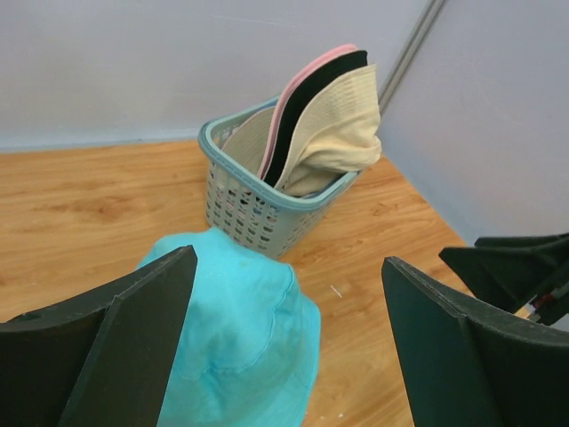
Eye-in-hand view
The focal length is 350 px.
To separate the hat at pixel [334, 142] from the gripper, is it good advice to move the hat toward the camera image's right?
1) yes
2) no
=> 1)
After a horizontal flip of this photo, the hat would be on which side of the gripper: right or left?
1) left
2) right
=> 1)
